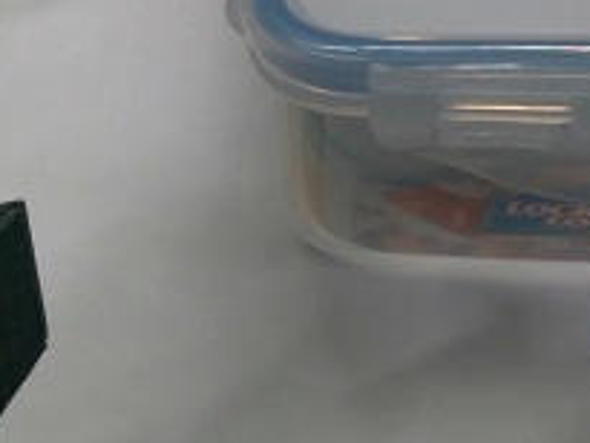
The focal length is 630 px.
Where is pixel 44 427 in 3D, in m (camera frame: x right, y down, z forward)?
(-0.053, 0.043, 0.128)

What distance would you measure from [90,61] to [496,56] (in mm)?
132

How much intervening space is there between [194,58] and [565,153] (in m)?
0.117

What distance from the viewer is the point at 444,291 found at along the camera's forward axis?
0.473 feet

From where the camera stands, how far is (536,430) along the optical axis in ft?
0.412

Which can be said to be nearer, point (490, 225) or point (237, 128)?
point (490, 225)

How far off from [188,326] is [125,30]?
105mm

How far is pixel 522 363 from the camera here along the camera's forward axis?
13.4 centimetres

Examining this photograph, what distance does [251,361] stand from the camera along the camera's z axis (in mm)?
135

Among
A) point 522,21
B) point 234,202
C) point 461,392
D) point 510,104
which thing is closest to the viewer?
point 510,104

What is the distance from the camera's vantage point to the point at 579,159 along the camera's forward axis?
11.3 centimetres

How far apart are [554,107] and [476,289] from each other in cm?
5.5

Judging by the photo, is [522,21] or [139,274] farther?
[522,21]

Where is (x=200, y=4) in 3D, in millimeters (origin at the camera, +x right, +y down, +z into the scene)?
(-31, -70, 202)

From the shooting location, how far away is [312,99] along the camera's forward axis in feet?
0.342

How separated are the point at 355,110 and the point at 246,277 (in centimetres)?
5.7

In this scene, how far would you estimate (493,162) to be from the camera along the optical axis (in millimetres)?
115

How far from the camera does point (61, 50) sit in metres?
0.193

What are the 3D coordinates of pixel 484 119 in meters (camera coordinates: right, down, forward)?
(0.030, -0.016, 0.101)

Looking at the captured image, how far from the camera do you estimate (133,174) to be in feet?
0.542

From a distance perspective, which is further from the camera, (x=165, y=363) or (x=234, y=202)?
(x=234, y=202)

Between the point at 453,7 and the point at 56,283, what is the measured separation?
141 millimetres

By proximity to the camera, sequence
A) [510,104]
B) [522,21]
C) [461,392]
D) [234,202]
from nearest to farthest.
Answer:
[510,104] → [461,392] → [234,202] → [522,21]
